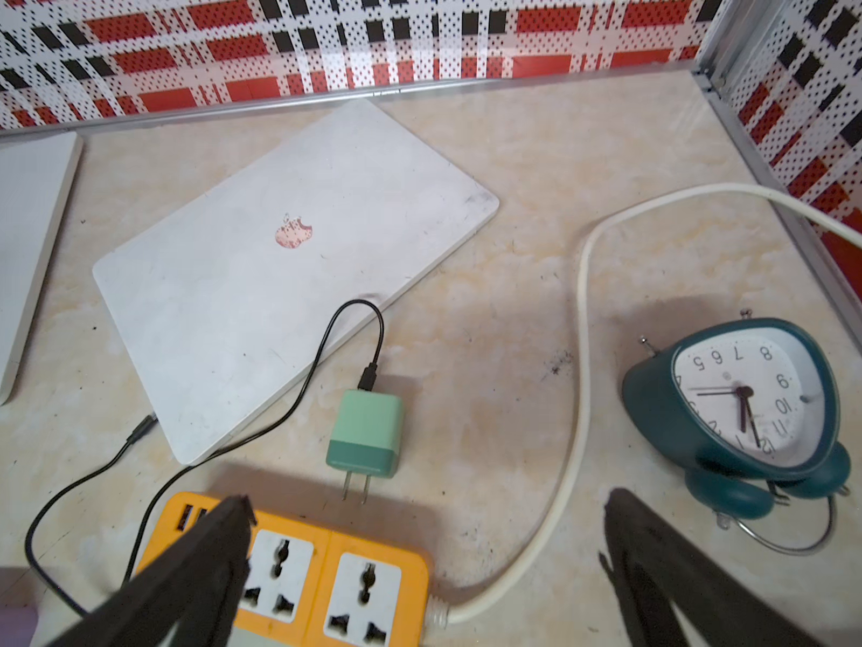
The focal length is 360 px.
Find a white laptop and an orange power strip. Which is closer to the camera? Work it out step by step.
White laptop: at (237, 291), depth: about 29.6 cm
Orange power strip: at (327, 572), depth: about 19.2 cm
Comparison: 19.2 < 29.6
Answer: orange power strip
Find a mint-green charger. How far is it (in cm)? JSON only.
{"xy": [366, 435], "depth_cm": 22.7}
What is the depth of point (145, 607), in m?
0.066
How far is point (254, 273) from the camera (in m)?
0.303
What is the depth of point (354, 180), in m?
0.342
